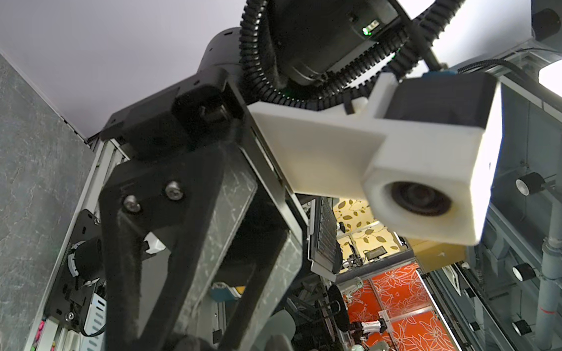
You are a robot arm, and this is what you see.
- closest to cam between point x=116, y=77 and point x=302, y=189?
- Looks like point x=302, y=189.
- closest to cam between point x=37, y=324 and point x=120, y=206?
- Looks like point x=120, y=206.
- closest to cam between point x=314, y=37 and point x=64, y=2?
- Looks like point x=314, y=37.
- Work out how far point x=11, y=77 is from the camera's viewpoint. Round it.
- The depth is 52cm.
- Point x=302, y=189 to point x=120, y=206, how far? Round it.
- ~8cm
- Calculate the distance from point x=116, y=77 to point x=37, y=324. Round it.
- Just about 44cm.
